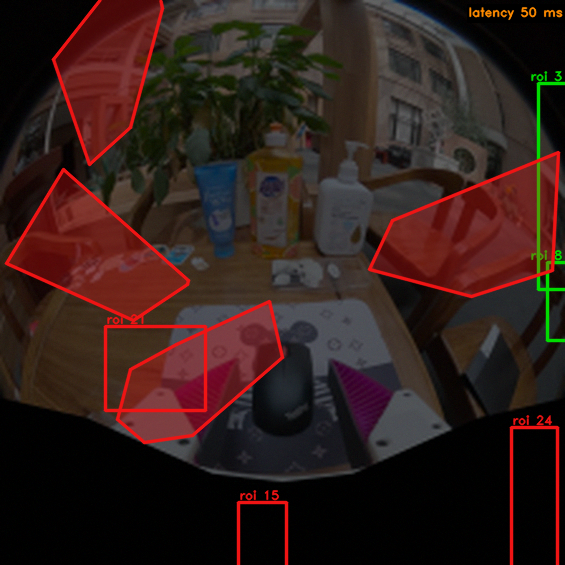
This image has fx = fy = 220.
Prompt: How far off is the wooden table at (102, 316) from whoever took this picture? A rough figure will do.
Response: About 25 centimeters from the camera.

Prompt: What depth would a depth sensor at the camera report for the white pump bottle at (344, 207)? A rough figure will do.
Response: 33 centimeters, roughly.

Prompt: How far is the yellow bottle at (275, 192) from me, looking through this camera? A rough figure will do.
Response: Around 30 centimeters.

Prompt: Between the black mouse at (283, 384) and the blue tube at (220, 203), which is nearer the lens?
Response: The black mouse is nearer.

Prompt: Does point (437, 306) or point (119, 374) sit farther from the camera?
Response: Point (437, 306) sits farther back.

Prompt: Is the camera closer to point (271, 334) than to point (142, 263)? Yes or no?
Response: yes

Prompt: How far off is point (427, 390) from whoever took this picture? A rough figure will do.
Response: I'd say 18 centimeters.

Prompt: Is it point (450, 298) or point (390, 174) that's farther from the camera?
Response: Point (390, 174) is the farther one.

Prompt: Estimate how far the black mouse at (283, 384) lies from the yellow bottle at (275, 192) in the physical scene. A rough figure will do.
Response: Looks like 25 centimeters.

